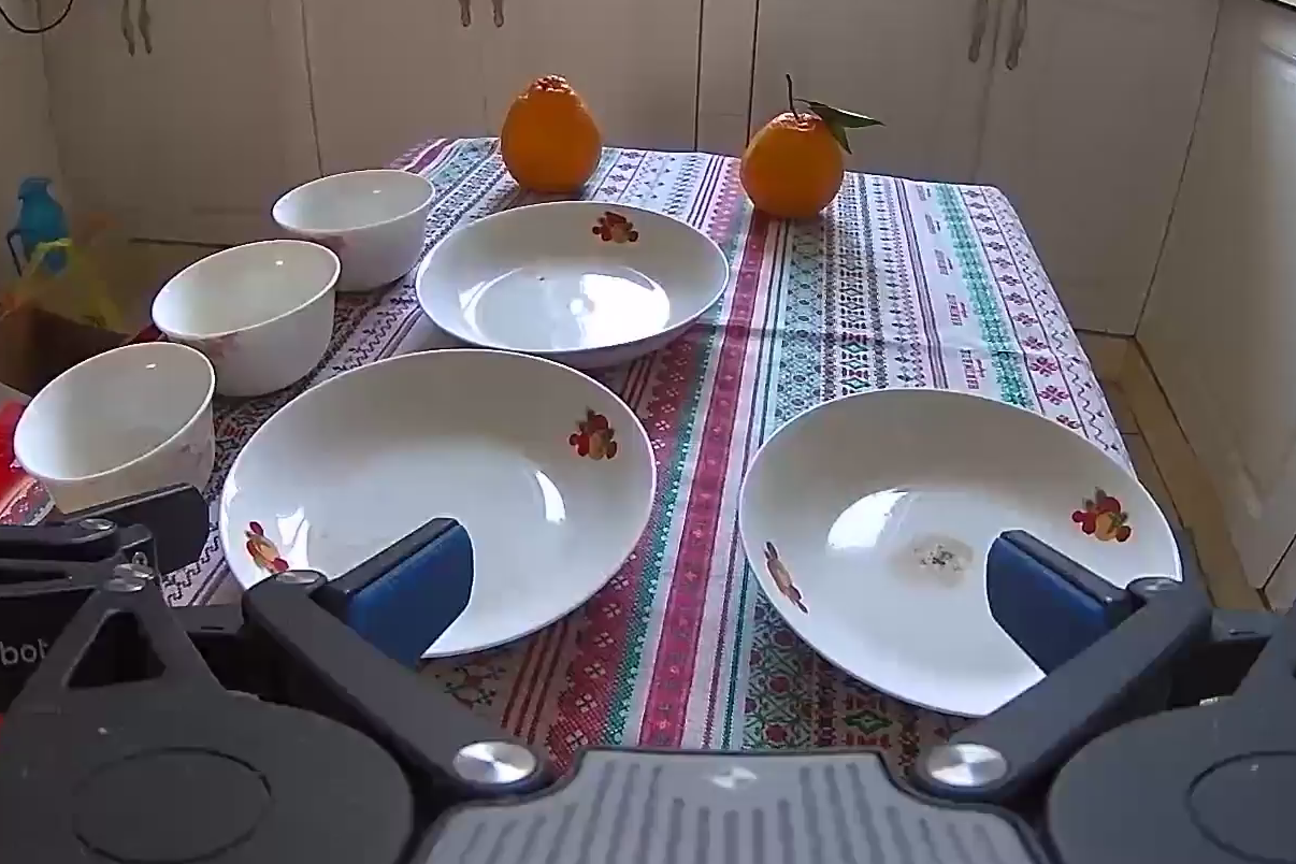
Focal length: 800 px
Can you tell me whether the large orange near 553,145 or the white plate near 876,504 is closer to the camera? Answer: the white plate
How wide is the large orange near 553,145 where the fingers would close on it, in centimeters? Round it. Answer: 8 cm
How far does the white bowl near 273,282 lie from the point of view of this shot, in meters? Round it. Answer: 0.40 m
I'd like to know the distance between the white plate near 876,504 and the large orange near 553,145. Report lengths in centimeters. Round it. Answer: 38 cm
